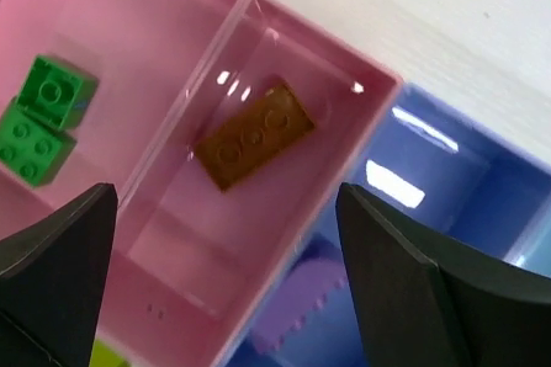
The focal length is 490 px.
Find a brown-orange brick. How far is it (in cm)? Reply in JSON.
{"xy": [257, 136], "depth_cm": 26.4}
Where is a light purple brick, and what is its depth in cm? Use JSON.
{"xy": [292, 303], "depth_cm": 24.1}
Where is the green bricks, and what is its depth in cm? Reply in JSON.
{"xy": [38, 123], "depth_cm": 27.5}
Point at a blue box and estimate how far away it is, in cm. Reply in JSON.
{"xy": [472, 179], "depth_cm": 25.7}
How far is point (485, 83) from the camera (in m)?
0.260
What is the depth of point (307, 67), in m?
0.268
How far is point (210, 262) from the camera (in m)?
0.279
